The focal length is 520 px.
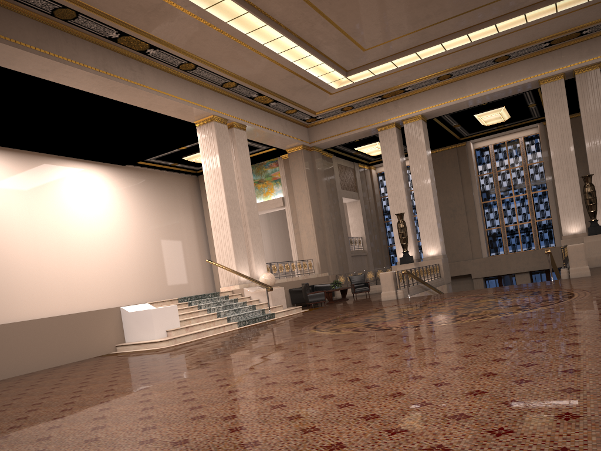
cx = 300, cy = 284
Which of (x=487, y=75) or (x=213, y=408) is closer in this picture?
(x=213, y=408)

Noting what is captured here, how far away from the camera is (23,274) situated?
15.9m

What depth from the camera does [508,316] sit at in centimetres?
723

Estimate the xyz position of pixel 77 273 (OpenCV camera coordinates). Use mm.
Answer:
(-7571, -392, 17576)

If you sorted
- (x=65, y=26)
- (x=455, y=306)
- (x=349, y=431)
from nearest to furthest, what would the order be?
(x=349, y=431) < (x=455, y=306) < (x=65, y=26)

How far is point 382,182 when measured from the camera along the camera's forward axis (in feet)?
91.1

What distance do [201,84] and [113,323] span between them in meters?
8.00

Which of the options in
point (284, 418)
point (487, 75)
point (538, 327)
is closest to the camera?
point (284, 418)

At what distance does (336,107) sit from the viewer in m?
19.7

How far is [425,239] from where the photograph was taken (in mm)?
19533

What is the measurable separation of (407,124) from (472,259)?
8406mm

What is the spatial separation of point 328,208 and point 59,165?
34.2 feet

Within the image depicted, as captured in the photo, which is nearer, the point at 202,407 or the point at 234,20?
the point at 202,407

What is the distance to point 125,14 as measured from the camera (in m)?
11.4

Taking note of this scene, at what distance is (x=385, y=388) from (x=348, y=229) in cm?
2531

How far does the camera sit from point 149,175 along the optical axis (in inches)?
833

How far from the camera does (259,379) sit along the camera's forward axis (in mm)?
5314

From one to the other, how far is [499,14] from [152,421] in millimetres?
15012

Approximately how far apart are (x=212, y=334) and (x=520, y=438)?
10052mm

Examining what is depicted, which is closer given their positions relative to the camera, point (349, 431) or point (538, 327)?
point (349, 431)

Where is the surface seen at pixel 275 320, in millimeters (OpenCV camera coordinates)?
(-659, 936, 13655)

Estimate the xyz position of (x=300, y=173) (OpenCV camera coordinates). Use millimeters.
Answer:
(-12, -4531, 21049)

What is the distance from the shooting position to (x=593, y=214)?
617 inches
